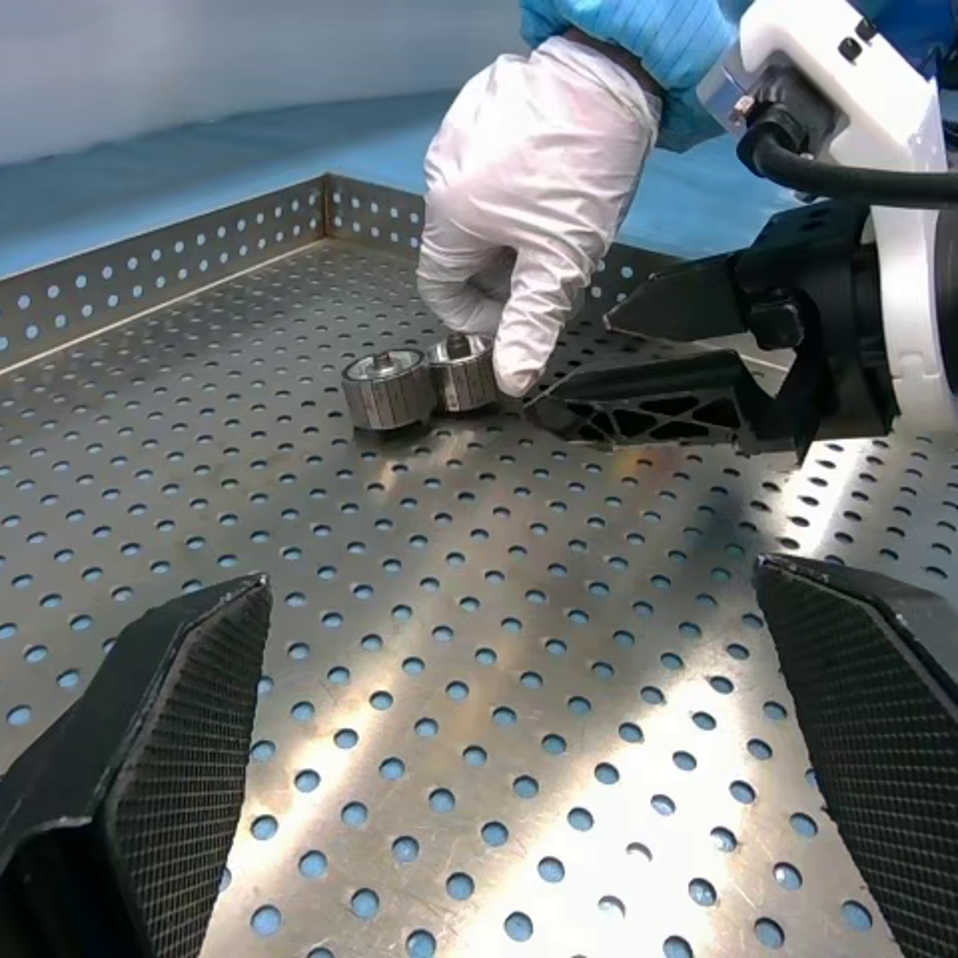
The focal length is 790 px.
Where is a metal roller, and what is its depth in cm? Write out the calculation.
Pixel: (386, 388)
Edges: (347, 401), (430, 379)
Size in the image = √((430 - 347)² + (401 - 379)²) = 86 px
Actual size ≈ 3.4 cm
Distance = focal length · actual size / size in the image = 790 · 3.4 / 86 = 31.2 cm
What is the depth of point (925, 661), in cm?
7.2
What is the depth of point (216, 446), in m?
0.301
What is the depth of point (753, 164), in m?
0.169
